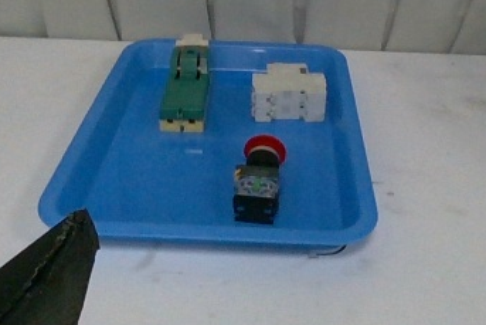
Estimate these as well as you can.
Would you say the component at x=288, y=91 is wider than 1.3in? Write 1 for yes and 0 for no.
1
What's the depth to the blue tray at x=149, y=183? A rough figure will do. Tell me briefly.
The blue tray at x=149, y=183 sits 20in from the camera.
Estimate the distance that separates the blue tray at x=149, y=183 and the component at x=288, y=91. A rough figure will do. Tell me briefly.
The straight-line distance between the blue tray at x=149, y=183 and the component at x=288, y=91 is 7in.
